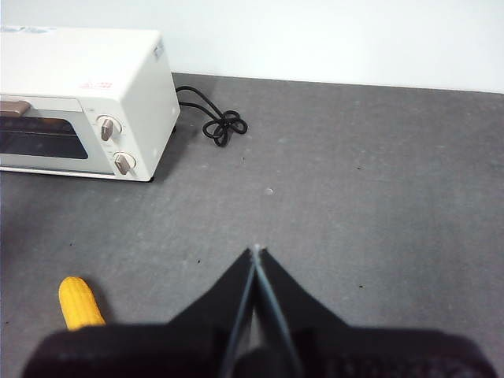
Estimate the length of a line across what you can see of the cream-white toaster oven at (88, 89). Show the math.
Actual size ≈ 25.9 cm
Opposite edges: (86, 176), (91, 28)
Size in the image = √((91 − 86)² + (176 − 28)²) = 148 px
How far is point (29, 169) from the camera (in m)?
0.642
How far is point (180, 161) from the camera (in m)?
0.702
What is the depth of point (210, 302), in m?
0.088
